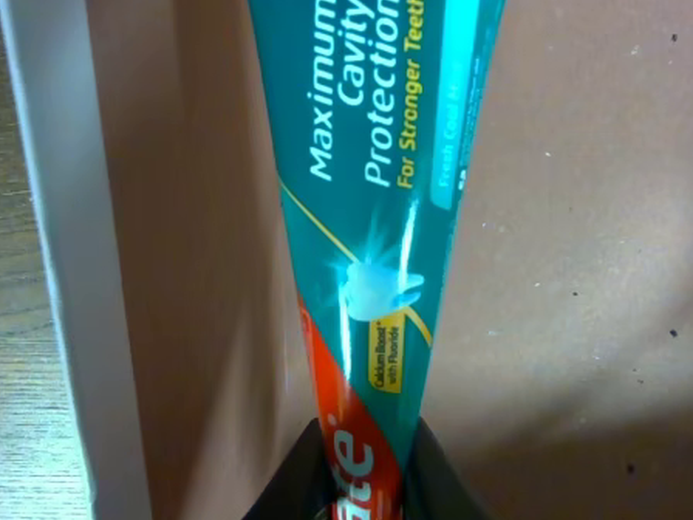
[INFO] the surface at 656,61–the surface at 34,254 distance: 0.19 m
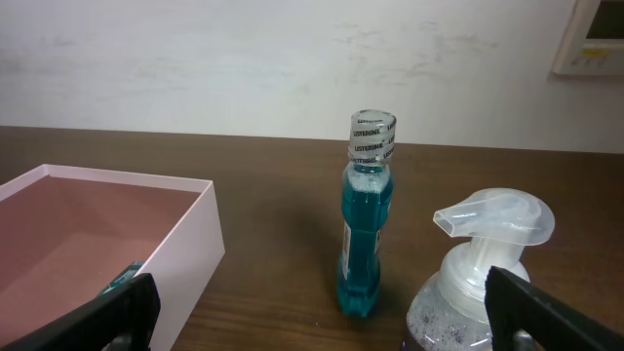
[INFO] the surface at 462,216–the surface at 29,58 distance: 0.81 m
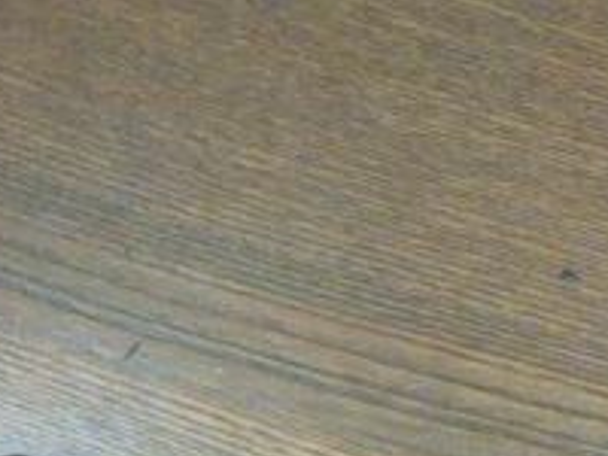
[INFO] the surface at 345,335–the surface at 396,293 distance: 0.02 m
